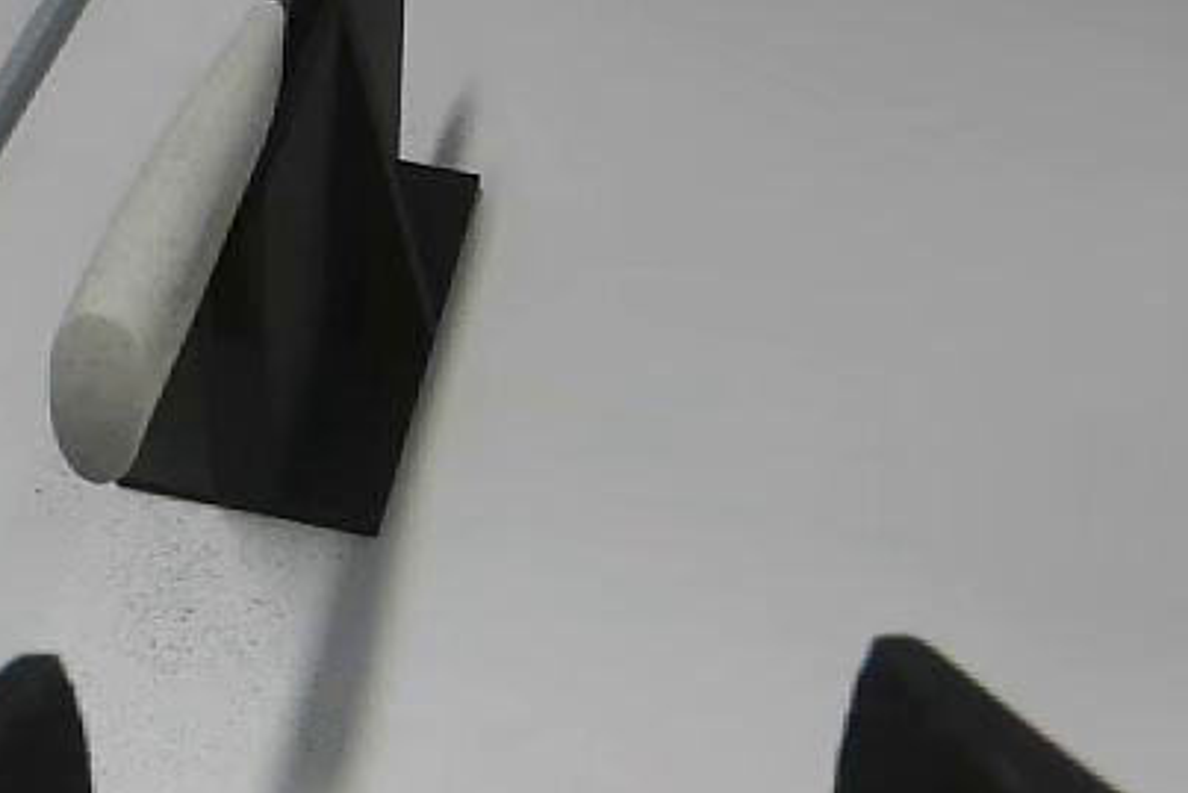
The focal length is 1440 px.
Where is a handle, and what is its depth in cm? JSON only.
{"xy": [140, 296], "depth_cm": 26.3}
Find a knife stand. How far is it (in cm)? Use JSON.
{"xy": [290, 396], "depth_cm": 39.4}
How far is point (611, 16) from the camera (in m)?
0.572
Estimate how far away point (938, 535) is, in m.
0.430
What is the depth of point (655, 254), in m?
0.492
